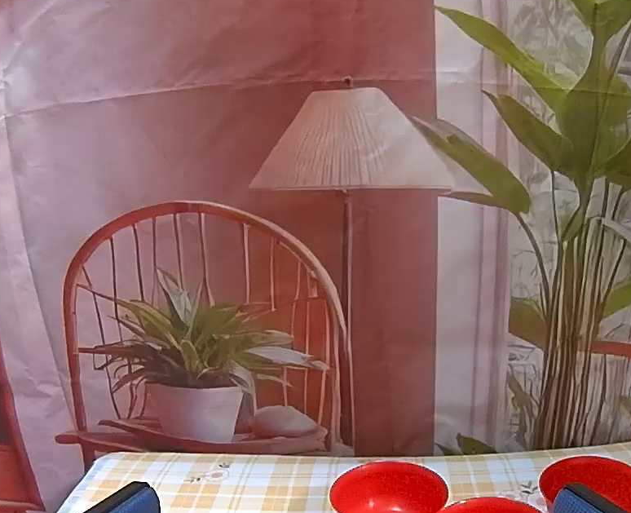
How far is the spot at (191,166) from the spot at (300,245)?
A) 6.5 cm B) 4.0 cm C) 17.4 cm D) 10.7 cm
C
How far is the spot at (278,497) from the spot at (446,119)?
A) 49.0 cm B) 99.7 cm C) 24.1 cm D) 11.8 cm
A
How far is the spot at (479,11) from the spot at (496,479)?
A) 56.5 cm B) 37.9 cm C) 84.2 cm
A
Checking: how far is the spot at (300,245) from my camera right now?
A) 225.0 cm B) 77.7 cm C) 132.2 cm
B
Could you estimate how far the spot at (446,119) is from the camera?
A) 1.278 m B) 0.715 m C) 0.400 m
B
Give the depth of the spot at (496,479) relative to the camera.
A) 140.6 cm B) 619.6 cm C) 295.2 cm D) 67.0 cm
D
